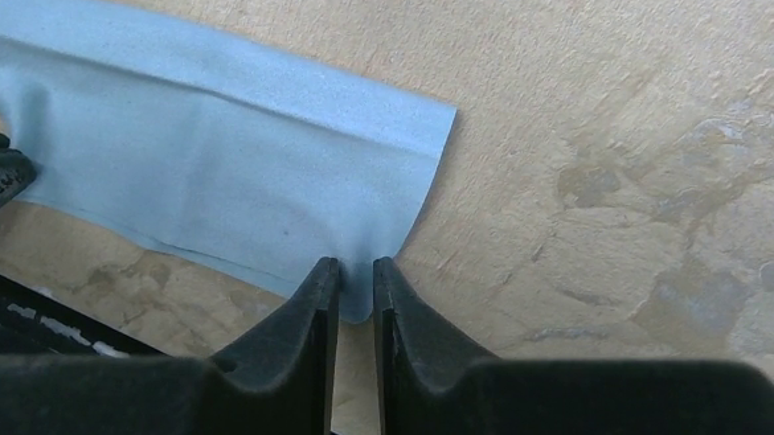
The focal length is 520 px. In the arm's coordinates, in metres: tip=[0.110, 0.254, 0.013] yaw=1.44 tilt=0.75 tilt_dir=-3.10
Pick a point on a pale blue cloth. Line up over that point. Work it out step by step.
Pale blue cloth: at (242, 158)
Where the gripper would land: (357, 267)
Error right in the image ≈ -0.033 m
Error up in the image ≈ 0.032 m
Image right, in the arm's axes = (cos(yaw), sin(yaw)) = (cos(1.44), sin(1.44)) = (0.130, 0.991)
Image up, in the arm's axes = (-sin(yaw), cos(yaw)) = (-0.991, 0.130)
Move = error right × image right + error up × image up = -0.033 × (0.130, 0.991) + 0.032 × (-0.991, 0.130) = (-0.036, -0.029) m
Target = tip + move = (0.110, 0.254) + (-0.036, -0.029) = (0.074, 0.225) m
Length of the move = √((-0.036)² + (-0.029)²) = 0.046 m
Lined up before moving (within 0.02 m)? 0.046 ≥ 0.02, so no
